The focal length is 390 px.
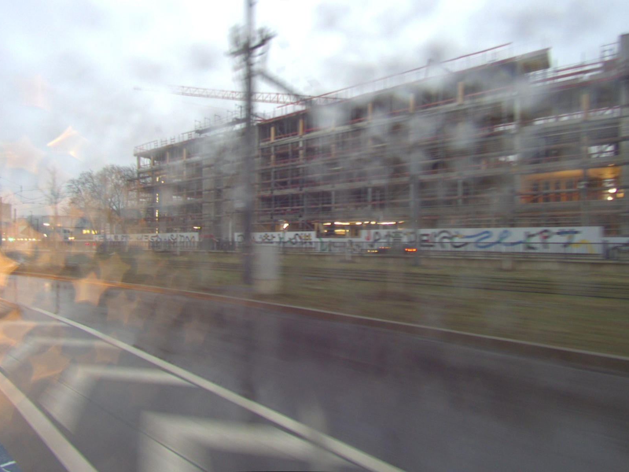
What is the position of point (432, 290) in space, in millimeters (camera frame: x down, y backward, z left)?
(1687, -12775, -3714)

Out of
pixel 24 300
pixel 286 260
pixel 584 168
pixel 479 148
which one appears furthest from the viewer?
pixel 479 148

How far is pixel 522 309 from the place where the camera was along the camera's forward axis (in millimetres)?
8162

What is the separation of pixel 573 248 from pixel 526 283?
20.4 metres

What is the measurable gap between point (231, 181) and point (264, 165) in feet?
21.2

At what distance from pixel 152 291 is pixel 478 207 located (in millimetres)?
38637

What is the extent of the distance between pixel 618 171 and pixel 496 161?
10828mm

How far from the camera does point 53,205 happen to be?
20.9 meters

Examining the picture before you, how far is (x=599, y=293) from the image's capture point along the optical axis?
1234 centimetres

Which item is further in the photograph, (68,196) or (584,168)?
(584,168)

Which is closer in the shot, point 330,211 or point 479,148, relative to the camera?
point 479,148

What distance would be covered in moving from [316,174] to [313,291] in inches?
2049

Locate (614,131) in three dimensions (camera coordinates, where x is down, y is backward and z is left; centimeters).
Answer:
(-962, -3928, -2825)

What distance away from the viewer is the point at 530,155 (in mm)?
44153

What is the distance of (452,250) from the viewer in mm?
37054

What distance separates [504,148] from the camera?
4651 cm

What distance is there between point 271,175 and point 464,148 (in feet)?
89.0

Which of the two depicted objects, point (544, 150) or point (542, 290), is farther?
point (544, 150)

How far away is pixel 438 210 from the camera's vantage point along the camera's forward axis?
44.9m

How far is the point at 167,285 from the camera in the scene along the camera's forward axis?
36.4ft

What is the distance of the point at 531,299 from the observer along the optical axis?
10820mm

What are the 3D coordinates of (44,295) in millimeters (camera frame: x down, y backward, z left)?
(1569, -10191, 7373)

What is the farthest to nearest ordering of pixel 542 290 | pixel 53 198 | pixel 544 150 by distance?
pixel 544 150
pixel 53 198
pixel 542 290
